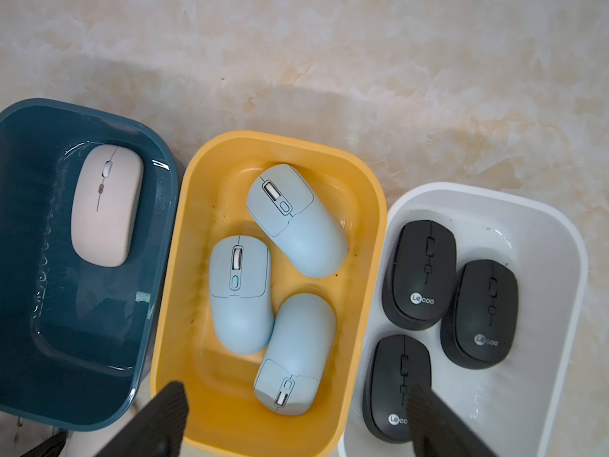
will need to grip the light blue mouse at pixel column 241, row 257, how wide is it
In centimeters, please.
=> It measures about 5.5 cm.
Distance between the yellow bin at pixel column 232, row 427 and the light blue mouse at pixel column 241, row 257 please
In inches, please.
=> Roughly 5.6 in in a straight line.
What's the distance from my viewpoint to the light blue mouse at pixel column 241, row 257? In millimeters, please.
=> The camera is 266 mm from the light blue mouse at pixel column 241, row 257.
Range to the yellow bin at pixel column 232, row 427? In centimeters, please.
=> Maybe 26.0 cm.
